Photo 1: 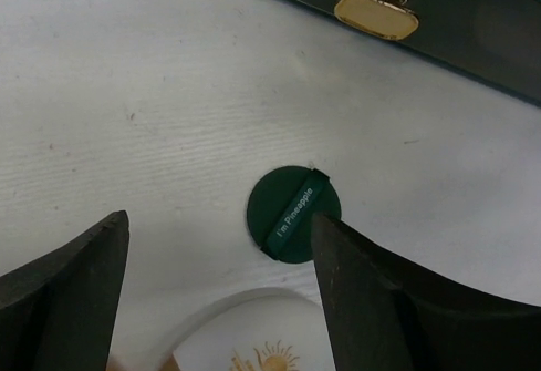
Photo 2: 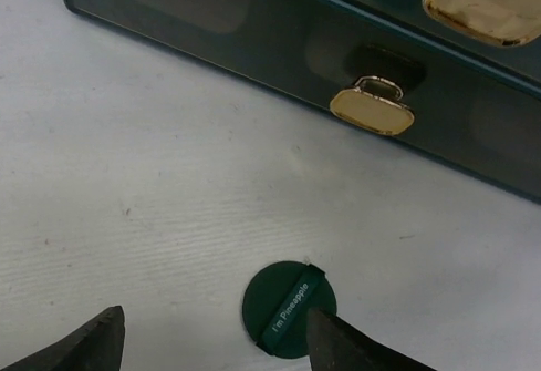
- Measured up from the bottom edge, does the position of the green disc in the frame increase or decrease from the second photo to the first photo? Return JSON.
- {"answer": "increase"}
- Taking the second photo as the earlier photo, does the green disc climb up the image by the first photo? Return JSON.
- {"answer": "yes"}
